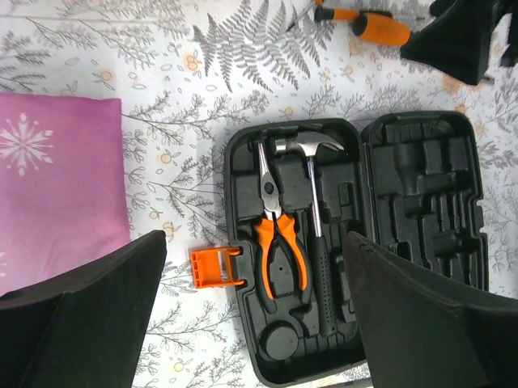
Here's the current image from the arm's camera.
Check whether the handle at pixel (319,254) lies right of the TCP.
Yes

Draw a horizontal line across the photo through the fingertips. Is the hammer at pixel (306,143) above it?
Yes.

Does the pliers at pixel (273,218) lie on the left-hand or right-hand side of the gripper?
From the hand's current position, the pliers at pixel (273,218) is to the right.

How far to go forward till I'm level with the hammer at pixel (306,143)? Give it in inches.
Moving straight along its axis, the tool tip reaches the level of the hammer at pixel (306,143) after 6.2 inches.

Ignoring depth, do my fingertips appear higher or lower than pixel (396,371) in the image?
In the image, the fingertips appear higher than pixel (396,371).

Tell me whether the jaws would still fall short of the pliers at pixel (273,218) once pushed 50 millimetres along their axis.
Yes

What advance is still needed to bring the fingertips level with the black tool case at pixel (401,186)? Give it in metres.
Depth-wise, along the approach, the black tool case at pixel (401,186) lies in front of the fingers by 0.155 metres.

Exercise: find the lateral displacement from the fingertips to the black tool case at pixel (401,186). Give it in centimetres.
The arm's lateral step to align the jaws with the black tool case at pixel (401,186) is 16.3 centimetres to the right.

